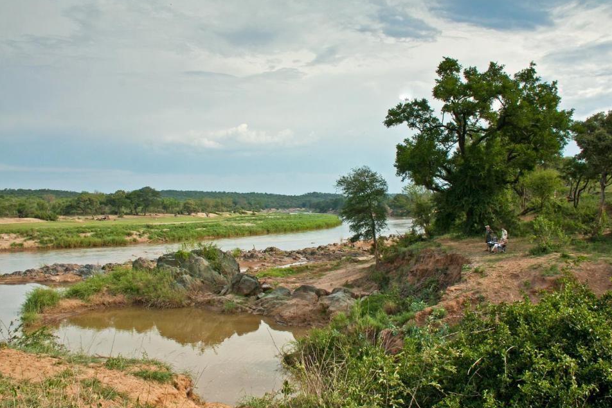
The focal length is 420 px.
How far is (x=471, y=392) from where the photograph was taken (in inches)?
240

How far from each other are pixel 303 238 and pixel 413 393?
60.2 m

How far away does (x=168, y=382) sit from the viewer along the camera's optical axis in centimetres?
1029

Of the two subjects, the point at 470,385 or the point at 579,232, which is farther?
the point at 579,232

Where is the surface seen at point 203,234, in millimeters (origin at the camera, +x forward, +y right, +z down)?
(62652, -15145, 4578)

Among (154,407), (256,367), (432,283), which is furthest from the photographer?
(432,283)

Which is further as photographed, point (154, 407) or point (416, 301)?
point (416, 301)

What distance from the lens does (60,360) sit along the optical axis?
33.4 ft

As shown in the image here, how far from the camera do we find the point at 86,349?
15.2 meters

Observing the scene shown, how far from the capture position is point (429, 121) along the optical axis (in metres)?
24.1

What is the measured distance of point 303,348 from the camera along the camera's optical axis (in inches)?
489

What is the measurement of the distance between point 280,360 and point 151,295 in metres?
10.9

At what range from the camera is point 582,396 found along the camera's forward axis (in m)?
5.11

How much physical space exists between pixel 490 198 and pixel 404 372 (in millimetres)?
17793

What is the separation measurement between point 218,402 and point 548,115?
2073 centimetres

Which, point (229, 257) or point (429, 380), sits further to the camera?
point (229, 257)

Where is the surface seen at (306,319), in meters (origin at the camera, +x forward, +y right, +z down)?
(18.24, 0.04, 4.97)

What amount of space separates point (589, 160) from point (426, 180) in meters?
7.79

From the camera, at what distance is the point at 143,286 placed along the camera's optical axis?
2221cm

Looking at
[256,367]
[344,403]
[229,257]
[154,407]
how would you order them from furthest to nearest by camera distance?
[229,257]
[256,367]
[154,407]
[344,403]

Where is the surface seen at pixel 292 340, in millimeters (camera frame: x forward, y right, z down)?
(15532, -481, 5007)

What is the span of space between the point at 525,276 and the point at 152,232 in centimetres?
5668

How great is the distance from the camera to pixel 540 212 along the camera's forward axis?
2913cm
